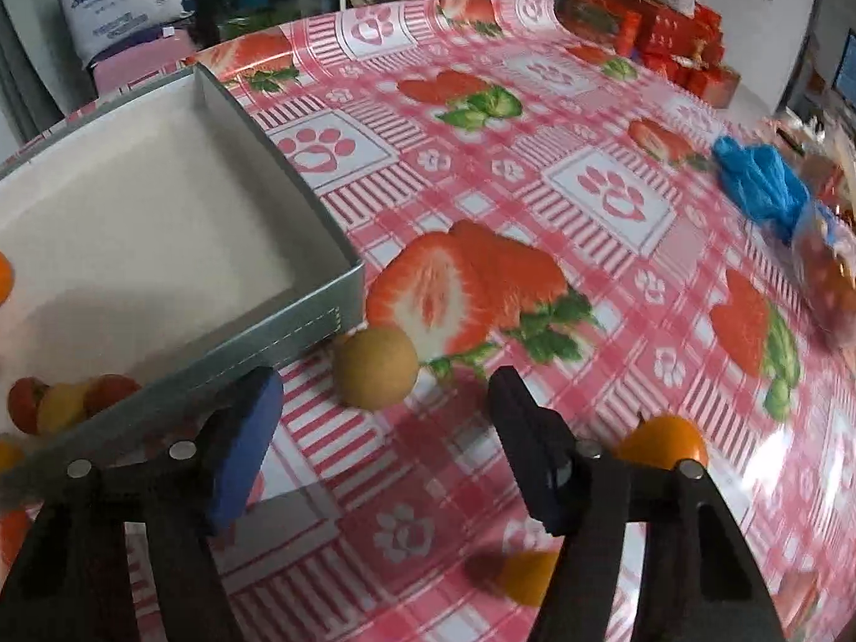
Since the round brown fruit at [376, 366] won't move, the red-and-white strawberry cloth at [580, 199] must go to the left in the image to meet it.
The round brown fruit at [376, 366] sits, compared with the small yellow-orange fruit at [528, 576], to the left in the photo.
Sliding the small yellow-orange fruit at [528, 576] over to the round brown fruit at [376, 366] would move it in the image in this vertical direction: up.
